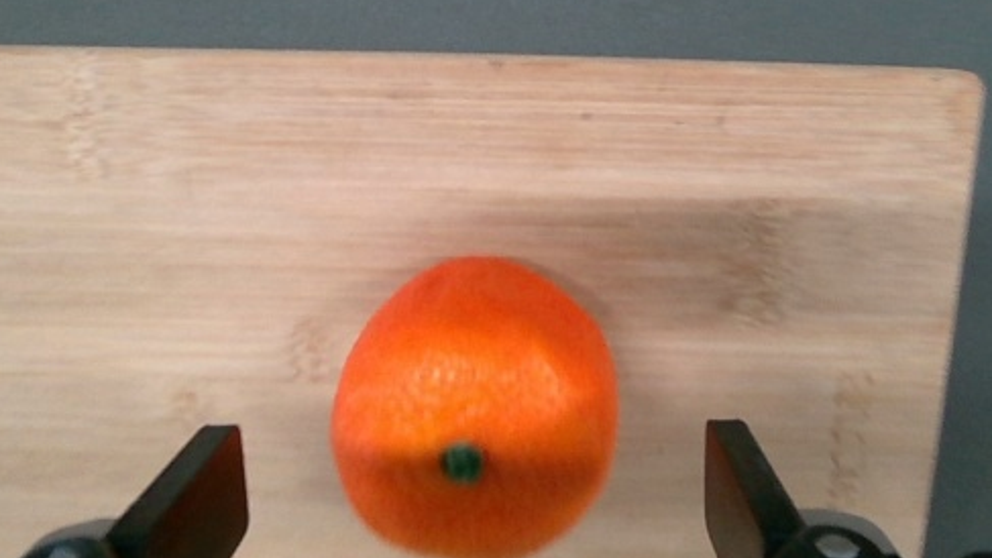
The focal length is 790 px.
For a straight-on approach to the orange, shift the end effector 0.1 centimeters to the left and 1.5 centimeters up.
